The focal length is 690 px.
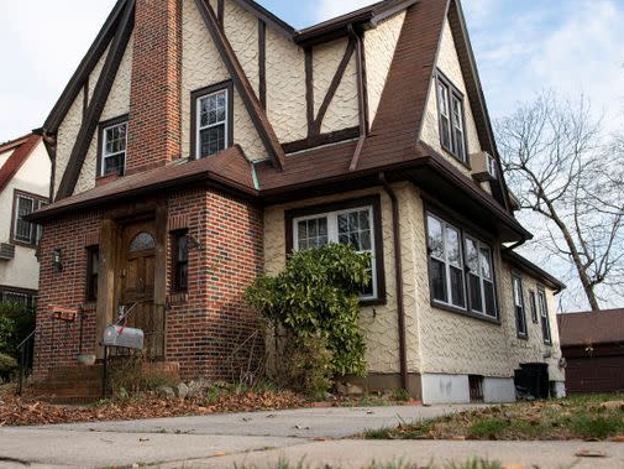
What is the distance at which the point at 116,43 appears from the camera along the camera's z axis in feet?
49.6

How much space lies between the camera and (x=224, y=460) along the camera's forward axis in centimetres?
360

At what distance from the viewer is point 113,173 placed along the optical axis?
14.3 m

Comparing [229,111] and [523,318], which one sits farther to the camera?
[523,318]

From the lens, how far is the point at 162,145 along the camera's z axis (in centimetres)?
1357

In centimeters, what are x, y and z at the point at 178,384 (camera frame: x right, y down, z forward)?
(-194, 216, 994)

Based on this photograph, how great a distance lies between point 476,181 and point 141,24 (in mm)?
8064

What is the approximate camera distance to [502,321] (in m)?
15.6

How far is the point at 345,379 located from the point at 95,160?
7.74 meters

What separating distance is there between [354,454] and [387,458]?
22cm

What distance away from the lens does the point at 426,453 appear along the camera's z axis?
357 centimetres

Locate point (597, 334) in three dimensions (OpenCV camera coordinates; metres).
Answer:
(11.63, 4.08, 29.77)

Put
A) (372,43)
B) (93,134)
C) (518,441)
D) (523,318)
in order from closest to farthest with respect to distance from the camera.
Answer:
(518,441), (372,43), (93,134), (523,318)

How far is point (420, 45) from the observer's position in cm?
1370

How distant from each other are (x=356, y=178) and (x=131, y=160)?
525 centimetres

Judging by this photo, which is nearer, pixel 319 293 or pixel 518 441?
pixel 518 441

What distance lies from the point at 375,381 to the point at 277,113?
17.4 feet

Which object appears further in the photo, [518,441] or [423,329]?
[423,329]

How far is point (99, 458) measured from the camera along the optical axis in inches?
147

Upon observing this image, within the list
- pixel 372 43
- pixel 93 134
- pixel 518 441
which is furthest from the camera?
pixel 93 134

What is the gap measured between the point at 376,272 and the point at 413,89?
3.59 metres

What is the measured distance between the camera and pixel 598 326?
30499 mm

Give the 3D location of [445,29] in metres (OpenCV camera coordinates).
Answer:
(2.90, -4.49, 15.33)
